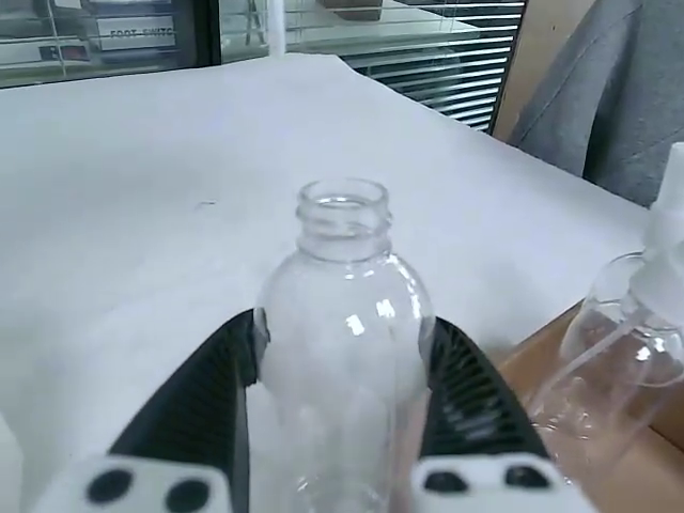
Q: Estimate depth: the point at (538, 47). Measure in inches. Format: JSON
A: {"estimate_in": 39}
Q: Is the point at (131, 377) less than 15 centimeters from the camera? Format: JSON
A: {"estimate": false}
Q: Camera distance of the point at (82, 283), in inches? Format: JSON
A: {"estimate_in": 12}
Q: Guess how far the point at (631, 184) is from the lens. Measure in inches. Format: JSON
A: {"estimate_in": 18}
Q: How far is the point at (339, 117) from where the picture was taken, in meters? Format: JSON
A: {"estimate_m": 0.55}
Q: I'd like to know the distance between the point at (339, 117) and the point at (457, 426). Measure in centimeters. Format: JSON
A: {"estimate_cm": 50}
